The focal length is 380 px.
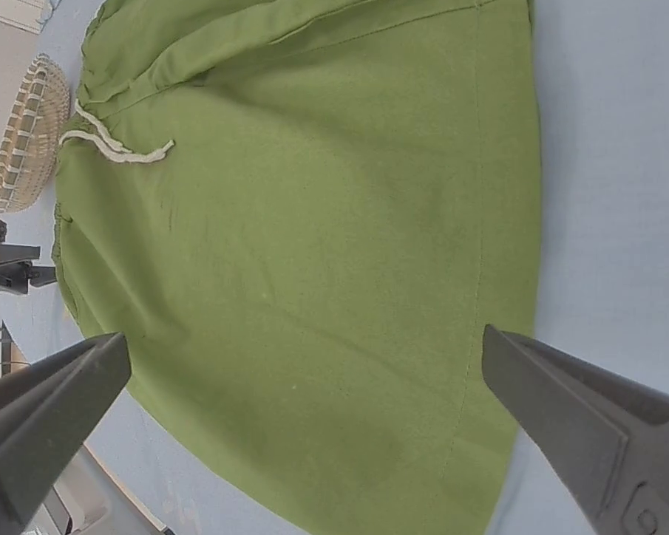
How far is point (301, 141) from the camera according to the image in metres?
0.18

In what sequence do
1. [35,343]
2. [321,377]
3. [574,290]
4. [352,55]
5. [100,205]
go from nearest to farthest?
[574,290] → [352,55] → [321,377] → [100,205] → [35,343]

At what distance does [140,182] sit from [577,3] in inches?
12.09

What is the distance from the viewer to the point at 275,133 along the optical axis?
0.19 metres

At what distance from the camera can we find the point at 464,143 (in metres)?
0.13

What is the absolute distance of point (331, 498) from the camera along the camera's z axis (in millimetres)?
165

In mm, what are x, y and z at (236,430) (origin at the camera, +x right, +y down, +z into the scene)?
(-49, 87, 198)

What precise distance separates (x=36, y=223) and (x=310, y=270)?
625 millimetres

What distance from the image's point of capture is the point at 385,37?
0.15m

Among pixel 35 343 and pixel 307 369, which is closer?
pixel 307 369

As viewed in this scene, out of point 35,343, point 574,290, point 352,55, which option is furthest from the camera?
point 35,343

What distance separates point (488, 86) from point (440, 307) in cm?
8.4

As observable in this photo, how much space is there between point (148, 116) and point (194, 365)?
0.19 m

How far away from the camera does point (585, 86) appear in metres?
0.12

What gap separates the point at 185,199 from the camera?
0.24 metres

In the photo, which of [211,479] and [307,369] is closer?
[307,369]

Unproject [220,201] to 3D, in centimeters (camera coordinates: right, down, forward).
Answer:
(-6.7, -3.7, 21.8)

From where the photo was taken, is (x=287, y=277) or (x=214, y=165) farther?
(x=214, y=165)

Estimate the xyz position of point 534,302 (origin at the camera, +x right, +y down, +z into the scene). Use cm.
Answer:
(6.8, 1.5, 12.7)

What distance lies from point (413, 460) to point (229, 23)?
0.24 metres

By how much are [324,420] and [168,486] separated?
183mm

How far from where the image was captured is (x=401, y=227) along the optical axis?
152 millimetres

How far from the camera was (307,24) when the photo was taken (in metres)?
0.16
